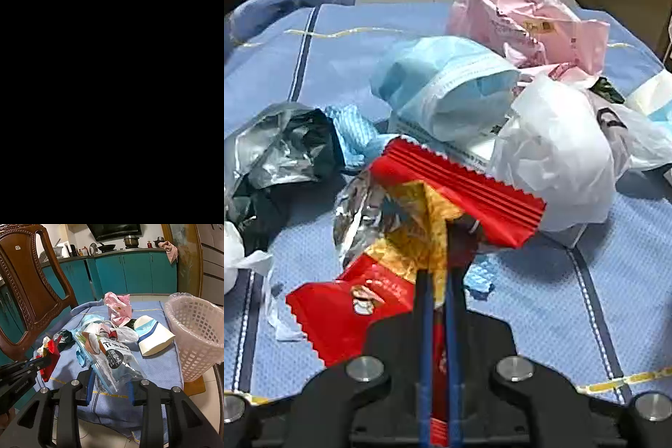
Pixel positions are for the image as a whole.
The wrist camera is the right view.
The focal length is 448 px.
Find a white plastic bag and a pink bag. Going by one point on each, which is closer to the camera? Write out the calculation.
White plastic bag: pixel (556, 155), depth ≈ 17.8 cm
Pink bag: pixel (519, 17), depth ≈ 29.9 cm
Compare the depths: 17.8 < 29.9
Closer to the camera: white plastic bag
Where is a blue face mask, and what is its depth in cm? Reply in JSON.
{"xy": [447, 82], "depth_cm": 23.0}
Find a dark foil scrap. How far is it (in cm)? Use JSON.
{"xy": [291, 155], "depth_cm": 22.0}
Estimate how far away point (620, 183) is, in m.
0.262
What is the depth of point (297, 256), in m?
0.217
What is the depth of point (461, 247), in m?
0.117
